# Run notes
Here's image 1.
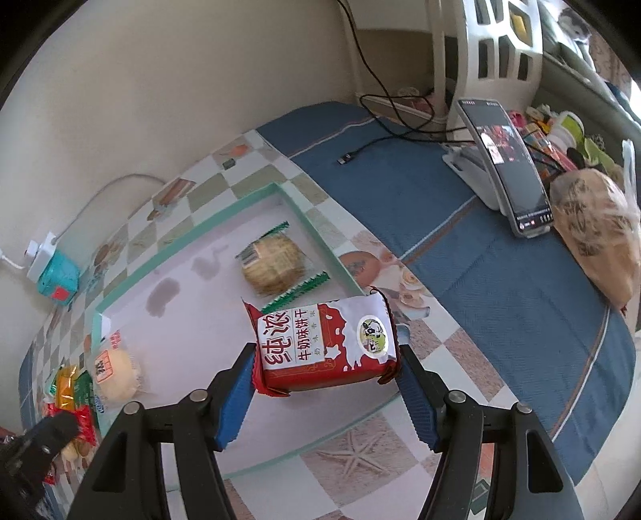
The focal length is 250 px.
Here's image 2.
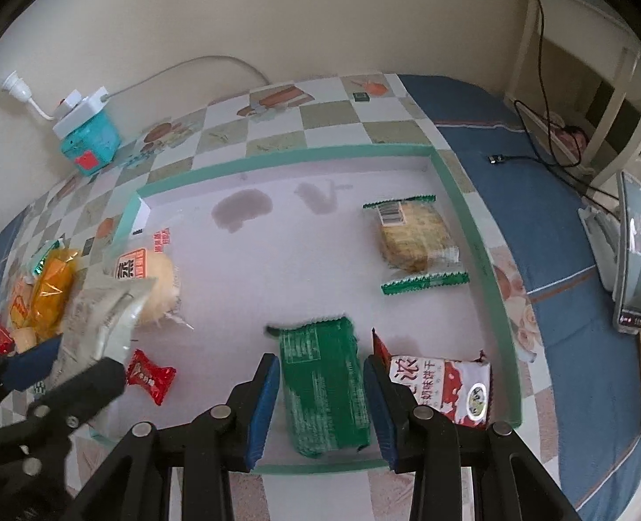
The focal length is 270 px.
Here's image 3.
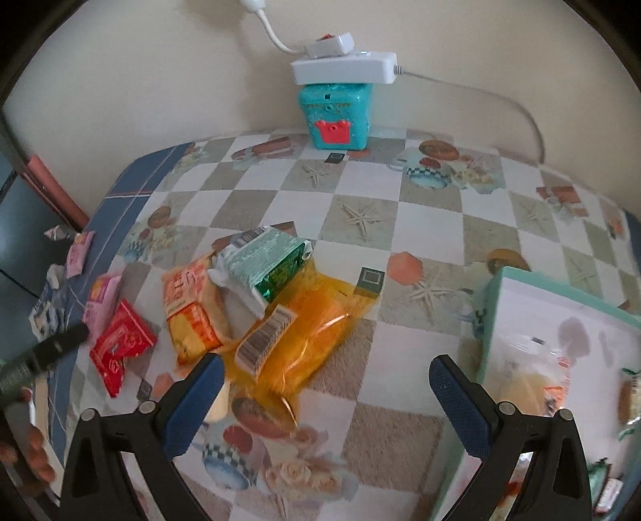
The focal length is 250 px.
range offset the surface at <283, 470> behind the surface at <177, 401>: 7.4 cm
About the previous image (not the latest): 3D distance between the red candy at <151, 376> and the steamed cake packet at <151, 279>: 8.5 cm
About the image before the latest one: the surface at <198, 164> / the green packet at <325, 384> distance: 27.0 cm
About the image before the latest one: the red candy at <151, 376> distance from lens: 15.0 cm
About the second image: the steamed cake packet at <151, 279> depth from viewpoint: 11.6 cm
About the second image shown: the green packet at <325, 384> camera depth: 12.9 cm
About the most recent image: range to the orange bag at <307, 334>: 14.5 cm
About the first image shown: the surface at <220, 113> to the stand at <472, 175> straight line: 42.4 cm
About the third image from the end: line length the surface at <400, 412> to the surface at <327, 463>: 6.3 cm
